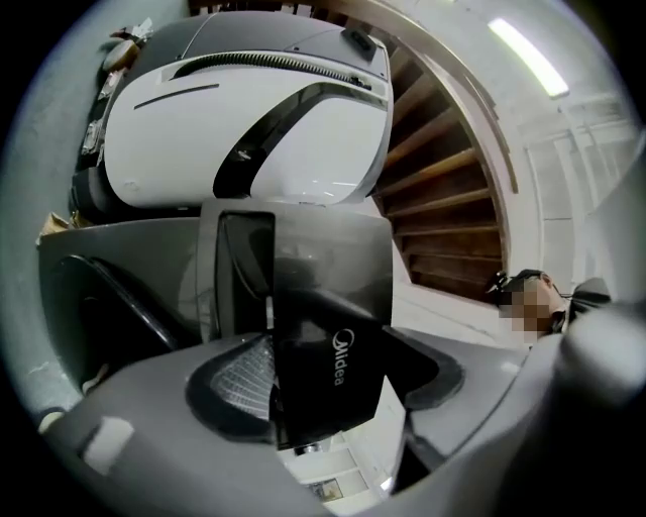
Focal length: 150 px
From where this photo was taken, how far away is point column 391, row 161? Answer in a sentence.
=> The camera is separated from point column 391, row 161 by 126.4 centimeters.
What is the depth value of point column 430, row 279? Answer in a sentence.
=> From the viewpoint of this photo, point column 430, row 279 is 169.0 centimeters away.
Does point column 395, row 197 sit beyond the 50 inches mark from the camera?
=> Yes.
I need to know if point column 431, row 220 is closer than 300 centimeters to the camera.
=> Yes.
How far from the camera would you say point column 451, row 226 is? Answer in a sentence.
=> Point column 451, row 226 has a depth from the camera of 105.3 centimeters.
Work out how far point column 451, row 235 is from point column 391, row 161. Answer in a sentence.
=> In the real scene, point column 451, row 235 and point column 391, row 161 are separated by 91.6 centimeters, point to point.
